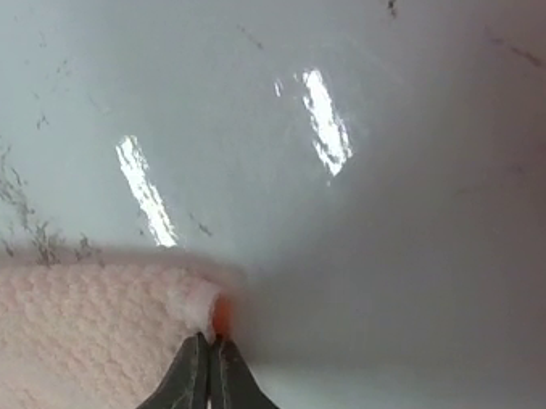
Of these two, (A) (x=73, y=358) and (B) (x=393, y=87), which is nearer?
(B) (x=393, y=87)

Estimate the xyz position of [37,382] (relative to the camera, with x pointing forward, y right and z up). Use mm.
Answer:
(175, -69, -52)

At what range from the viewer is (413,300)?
0.13 m

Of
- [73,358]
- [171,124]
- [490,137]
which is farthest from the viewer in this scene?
[73,358]

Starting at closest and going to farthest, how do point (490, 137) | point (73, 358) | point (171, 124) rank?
point (490, 137) → point (171, 124) → point (73, 358)

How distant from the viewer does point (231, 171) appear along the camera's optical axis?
0.13 meters

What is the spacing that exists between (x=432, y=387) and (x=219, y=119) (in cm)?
7.1

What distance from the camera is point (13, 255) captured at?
0.549ft

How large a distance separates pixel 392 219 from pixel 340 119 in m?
0.02

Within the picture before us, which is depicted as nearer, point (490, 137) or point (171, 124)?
point (490, 137)

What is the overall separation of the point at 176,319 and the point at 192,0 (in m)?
0.07

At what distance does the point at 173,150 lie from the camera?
0.13 metres

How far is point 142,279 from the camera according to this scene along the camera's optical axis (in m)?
0.15

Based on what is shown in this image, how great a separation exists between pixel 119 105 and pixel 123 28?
0.02 m

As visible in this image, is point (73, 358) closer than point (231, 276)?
No

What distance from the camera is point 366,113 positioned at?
0.12 m

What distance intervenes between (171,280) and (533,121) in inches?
3.29

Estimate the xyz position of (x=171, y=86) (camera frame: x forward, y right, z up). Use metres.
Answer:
(0.128, -0.021, 0.024)

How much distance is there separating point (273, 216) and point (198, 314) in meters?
0.03

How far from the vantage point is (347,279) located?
0.13m

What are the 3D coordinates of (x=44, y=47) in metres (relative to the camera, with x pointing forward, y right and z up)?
(0.137, -0.050, 0.034)

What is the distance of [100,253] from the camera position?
0.15 meters

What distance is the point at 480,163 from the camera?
11.1 centimetres
